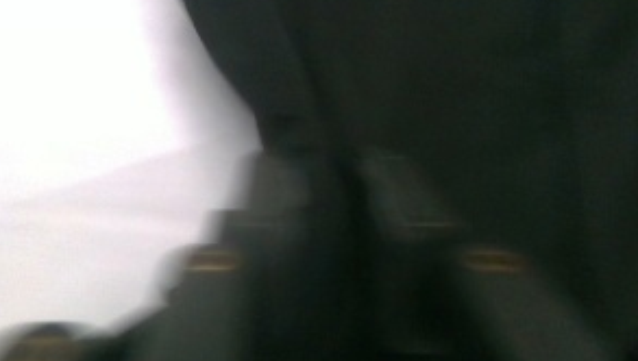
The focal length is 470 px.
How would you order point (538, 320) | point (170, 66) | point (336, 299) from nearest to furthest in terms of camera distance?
point (538, 320) < point (336, 299) < point (170, 66)

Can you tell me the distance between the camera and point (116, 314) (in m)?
0.096

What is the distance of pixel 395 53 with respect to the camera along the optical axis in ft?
0.367

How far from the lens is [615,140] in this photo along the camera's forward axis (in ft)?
0.419

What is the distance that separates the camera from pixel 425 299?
0.078 meters

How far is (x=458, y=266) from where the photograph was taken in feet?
0.228

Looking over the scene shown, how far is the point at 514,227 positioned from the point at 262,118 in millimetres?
59

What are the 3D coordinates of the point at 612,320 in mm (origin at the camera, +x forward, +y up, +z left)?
(106, -30, -62)

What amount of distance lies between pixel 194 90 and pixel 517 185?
7.7cm

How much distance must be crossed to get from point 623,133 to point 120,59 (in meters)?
0.131

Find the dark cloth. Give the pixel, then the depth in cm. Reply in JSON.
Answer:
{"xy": [517, 75], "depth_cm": 12.4}

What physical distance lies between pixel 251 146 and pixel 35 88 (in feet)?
0.176

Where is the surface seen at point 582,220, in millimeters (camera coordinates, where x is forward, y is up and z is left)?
(113, -9, -60)

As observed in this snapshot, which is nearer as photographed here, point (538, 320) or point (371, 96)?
point (538, 320)

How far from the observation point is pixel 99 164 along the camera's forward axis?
0.338ft

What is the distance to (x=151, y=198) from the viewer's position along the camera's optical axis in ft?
0.342

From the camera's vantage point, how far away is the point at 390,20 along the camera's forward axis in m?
0.114
